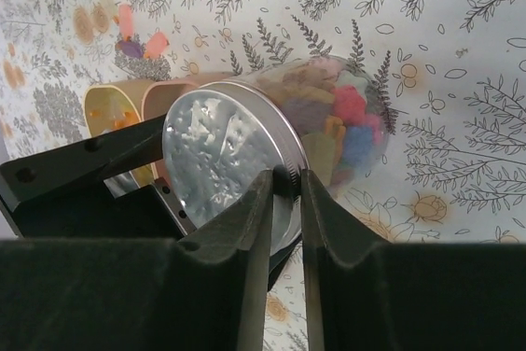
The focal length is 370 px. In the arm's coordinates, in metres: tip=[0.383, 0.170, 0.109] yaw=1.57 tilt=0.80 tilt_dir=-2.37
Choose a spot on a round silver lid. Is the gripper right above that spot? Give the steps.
Round silver lid: pixel (227, 133)
Spot straight below the gripper: (329, 152)
Offset right in the image ~ -0.029 m
Offset up in the image ~ 0.014 m
Image right, in the arm's axes = (cos(yaw), sin(yaw)) = (cos(1.57), sin(1.57)) = (0.001, 1.000)
Image up, in the arm's axes = (-sin(yaw), cos(yaw)) = (-1.000, 0.001)
Move = offset right * image right + offset up * image up = -0.029 * (0.001, 1.000) + 0.014 * (-1.000, 0.001) = (-0.014, -0.029) m
Target = tip + move = (0.383, 0.170) + (-0.014, -0.029) = (0.369, 0.141) m
Distance to move = sqrt((-0.014)**2 + (-0.029)**2) = 0.032 m
Lined up (within 0.02 m)? 0.032 >= 0.02, so no
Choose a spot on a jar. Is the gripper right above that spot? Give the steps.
Jar: pixel (293, 117)
Spot straight below the gripper: (329, 152)
Offset right in the image ~ -0.007 m
Offset up in the image ~ 0.021 m
Image right, in the arm's axes = (cos(yaw), sin(yaw)) = (cos(1.57), sin(1.57)) = (0.001, 1.000)
Image up, in the arm's axes = (-sin(yaw), cos(yaw)) = (-1.000, 0.001)
Move = offset right * image right + offset up * image up = -0.007 * (0.001, 1.000) + 0.021 * (-1.000, 0.001) = (-0.021, -0.007) m
Target = tip + move = (0.383, 0.170) + (-0.021, -0.007) = (0.362, 0.163) m
Distance to move = sqrt((-0.021)**2 + (-0.007)**2) = 0.022 m
Lined up (within 0.02 m)? 0.022 >= 0.02, so no
